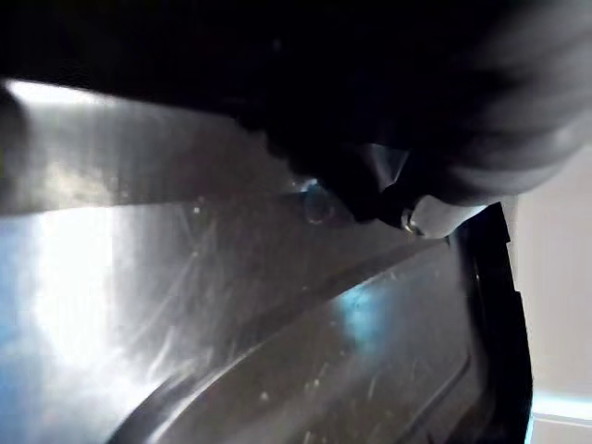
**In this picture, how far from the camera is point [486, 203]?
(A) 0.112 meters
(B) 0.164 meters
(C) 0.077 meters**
C

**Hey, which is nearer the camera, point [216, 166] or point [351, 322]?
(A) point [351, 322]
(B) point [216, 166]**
B

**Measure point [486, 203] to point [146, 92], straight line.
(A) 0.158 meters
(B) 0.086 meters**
B

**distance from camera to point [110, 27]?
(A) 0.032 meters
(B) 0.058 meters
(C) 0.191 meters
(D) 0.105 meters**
B

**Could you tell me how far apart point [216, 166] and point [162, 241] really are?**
0.023 meters

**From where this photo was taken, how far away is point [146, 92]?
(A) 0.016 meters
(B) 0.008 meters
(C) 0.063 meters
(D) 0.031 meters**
C

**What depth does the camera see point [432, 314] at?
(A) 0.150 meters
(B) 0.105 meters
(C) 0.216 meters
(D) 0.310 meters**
A

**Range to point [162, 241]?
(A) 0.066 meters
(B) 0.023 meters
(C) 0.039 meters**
A

